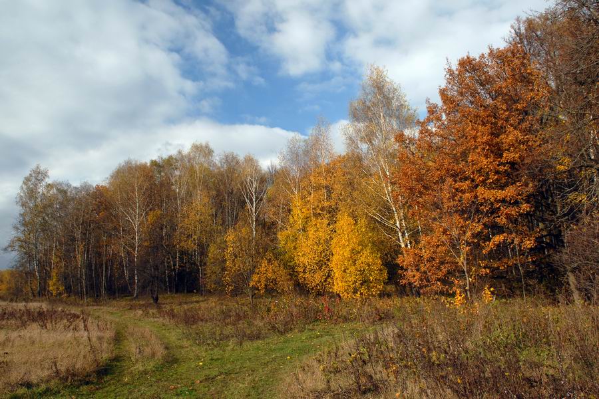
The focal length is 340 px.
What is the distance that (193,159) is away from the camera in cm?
4556

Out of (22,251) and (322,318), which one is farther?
(22,251)

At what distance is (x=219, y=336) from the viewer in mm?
13828

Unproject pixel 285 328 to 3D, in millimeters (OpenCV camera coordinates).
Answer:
(-628, 5652, 14758)

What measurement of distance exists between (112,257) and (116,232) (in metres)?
3.55

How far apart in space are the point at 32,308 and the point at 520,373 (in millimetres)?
28467

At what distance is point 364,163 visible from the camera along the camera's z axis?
23.8 metres

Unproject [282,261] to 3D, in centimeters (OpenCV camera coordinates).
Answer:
(-145, 526, 2870)

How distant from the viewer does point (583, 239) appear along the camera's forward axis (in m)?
10.8

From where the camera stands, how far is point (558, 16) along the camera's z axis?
26.4 feet

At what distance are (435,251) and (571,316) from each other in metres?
10.2

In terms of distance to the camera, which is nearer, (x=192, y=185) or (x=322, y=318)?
(x=322, y=318)

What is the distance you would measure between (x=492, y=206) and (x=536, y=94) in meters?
5.56

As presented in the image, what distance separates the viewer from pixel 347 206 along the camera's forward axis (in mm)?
26375

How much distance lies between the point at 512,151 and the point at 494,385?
14.2m

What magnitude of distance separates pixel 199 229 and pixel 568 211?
111 ft

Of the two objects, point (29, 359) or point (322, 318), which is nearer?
point (29, 359)

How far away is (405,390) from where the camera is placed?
489cm

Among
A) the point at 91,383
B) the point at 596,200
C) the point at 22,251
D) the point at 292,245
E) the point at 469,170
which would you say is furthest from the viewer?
the point at 22,251

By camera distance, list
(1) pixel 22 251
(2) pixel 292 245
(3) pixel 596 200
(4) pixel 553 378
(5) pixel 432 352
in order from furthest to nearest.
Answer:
1. (1) pixel 22 251
2. (2) pixel 292 245
3. (3) pixel 596 200
4. (5) pixel 432 352
5. (4) pixel 553 378

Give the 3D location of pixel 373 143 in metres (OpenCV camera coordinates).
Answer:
(4.79, -3.63, 21.70)

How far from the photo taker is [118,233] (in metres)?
41.3

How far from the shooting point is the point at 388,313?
14875mm
